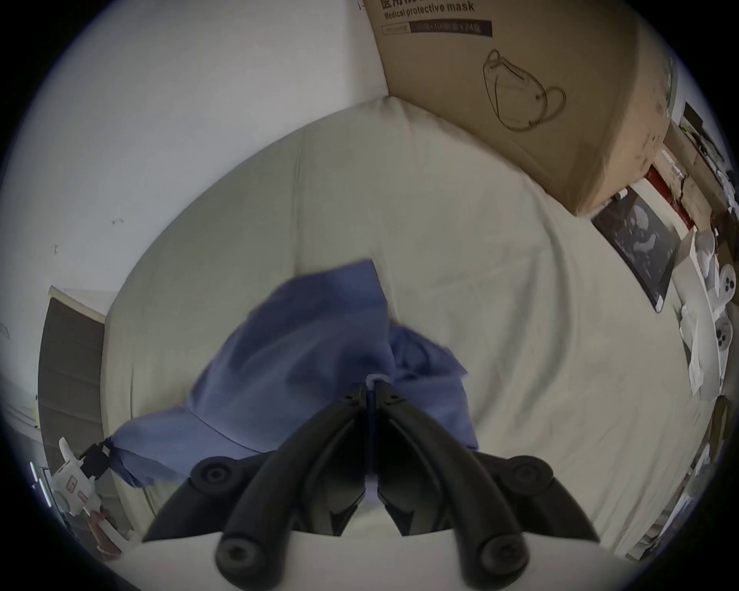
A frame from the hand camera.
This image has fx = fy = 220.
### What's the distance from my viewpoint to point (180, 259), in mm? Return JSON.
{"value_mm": 347}

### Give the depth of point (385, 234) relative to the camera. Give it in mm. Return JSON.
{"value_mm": 234}

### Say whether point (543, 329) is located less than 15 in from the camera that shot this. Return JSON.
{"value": true}

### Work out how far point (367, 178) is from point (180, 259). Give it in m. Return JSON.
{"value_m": 0.414}

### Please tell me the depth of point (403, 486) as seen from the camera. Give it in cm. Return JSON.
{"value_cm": 6.7}

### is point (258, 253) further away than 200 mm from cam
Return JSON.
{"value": true}

